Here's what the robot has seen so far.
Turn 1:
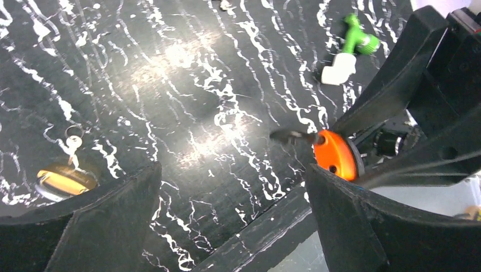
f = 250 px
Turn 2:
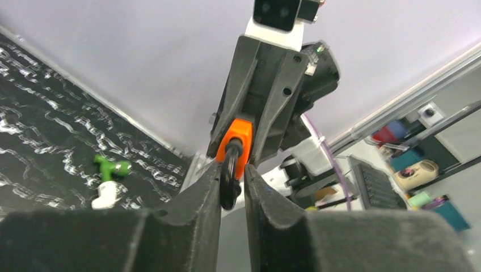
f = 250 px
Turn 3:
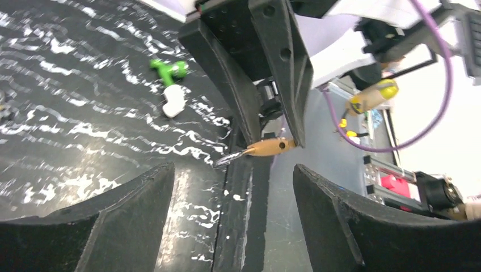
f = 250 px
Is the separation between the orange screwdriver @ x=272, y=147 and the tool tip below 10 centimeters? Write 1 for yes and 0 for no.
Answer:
1
